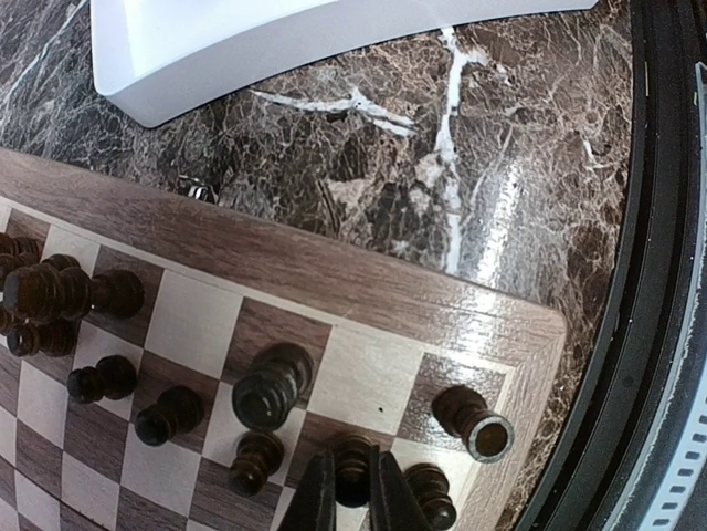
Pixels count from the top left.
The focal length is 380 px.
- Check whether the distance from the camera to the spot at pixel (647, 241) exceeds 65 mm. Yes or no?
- Yes.
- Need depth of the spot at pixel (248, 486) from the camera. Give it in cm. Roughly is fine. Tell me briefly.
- The distance from the camera to the spot at pixel (248, 486) is 9 cm.
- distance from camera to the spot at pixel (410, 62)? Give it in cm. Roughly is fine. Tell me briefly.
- Along the camera's viewing axis, the spot at pixel (410, 62) is 15 cm out.
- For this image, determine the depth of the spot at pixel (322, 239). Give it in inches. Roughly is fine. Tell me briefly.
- The z-distance from the camera to the spot at pixel (322, 239) is 5 in.
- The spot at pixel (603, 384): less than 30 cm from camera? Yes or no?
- Yes.
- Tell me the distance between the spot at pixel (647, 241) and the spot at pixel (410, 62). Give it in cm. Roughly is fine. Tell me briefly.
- Going straight from the spot at pixel (647, 241) to the spot at pixel (410, 62) covers 14 cm.
